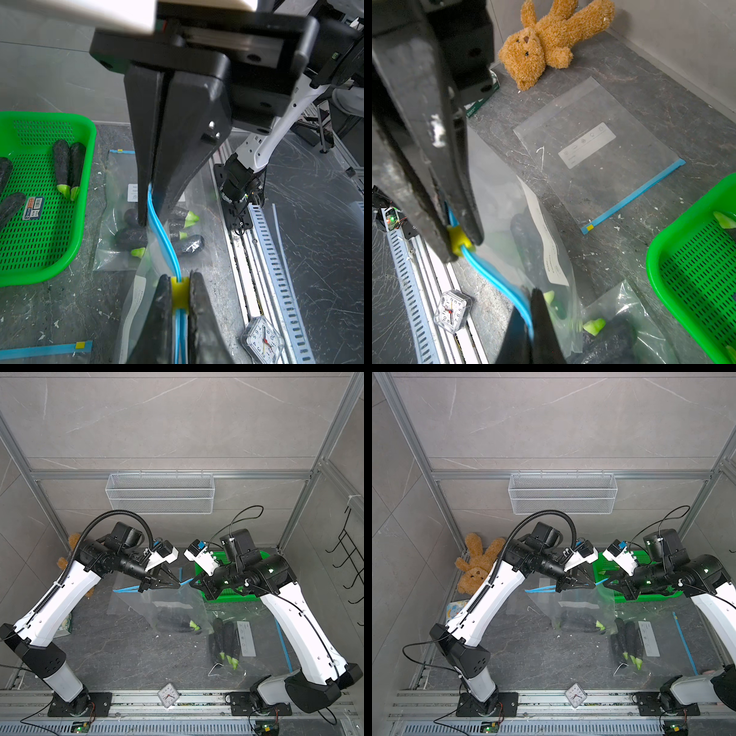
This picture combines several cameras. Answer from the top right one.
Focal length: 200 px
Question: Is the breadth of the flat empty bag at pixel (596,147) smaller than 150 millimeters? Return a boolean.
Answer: false

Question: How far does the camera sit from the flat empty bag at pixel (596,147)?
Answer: 50.1 centimeters

